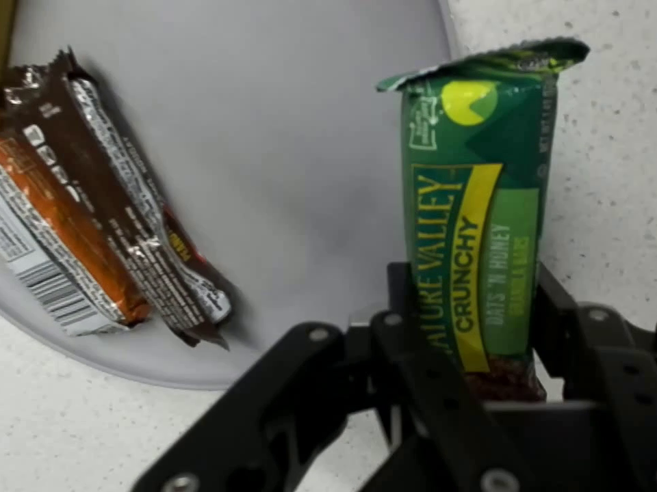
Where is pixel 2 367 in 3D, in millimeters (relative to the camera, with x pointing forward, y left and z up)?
(311, 188, -71)

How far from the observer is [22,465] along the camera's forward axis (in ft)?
1.129

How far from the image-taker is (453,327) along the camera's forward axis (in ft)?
0.470

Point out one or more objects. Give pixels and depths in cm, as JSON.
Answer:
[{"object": "long green shiny-wrapped bar", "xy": [476, 222], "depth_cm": 12.9}]

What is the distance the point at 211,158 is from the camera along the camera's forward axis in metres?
0.226

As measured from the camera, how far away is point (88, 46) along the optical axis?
217 mm

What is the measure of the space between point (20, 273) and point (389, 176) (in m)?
0.170

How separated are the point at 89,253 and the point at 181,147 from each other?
0.063 m

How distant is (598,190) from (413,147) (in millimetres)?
114

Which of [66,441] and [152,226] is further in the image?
[66,441]

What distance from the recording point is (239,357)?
0.262m

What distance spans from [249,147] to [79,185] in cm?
6.8

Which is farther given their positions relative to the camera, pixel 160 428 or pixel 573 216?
pixel 160 428

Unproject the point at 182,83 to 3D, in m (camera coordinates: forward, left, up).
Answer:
(0.214, 0.060, 0.068)

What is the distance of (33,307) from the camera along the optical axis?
27.1cm

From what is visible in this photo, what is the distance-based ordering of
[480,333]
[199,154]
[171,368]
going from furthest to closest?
[171,368]
[199,154]
[480,333]

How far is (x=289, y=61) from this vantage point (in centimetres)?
20.2

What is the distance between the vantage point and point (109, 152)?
0.679 feet
